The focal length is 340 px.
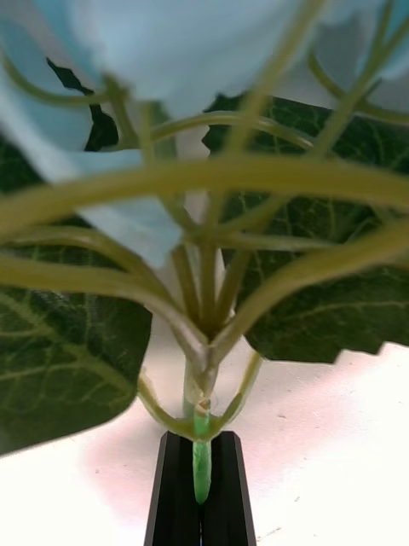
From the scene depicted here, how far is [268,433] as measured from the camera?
11.3 cm

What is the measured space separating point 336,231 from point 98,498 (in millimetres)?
117

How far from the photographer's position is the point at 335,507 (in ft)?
0.423

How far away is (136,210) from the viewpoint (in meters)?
0.074

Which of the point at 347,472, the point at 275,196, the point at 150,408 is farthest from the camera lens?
the point at 347,472

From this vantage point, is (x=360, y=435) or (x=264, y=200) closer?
(x=264, y=200)

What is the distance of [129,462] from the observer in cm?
11.1

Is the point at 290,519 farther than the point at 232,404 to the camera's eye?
Yes

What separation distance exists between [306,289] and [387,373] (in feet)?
0.212

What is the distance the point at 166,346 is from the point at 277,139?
63 mm

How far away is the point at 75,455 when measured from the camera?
0.355 feet

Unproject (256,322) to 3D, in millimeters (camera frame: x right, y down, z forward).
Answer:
(12, 11, 73)

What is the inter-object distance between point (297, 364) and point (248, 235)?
0.171ft

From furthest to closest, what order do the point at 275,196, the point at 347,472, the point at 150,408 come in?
the point at 347,472 > the point at 150,408 > the point at 275,196

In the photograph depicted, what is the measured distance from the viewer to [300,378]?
10.7 centimetres

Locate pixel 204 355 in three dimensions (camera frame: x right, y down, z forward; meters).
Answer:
(0.000, 0.019, 0.079)

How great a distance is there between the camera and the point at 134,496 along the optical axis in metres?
0.116

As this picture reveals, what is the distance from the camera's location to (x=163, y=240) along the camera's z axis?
76 millimetres

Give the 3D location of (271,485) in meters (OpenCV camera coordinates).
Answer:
(0.025, 0.078, 0.121)

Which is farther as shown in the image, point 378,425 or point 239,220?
point 378,425

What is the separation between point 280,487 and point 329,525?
0.032 meters

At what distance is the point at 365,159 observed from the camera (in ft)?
0.250
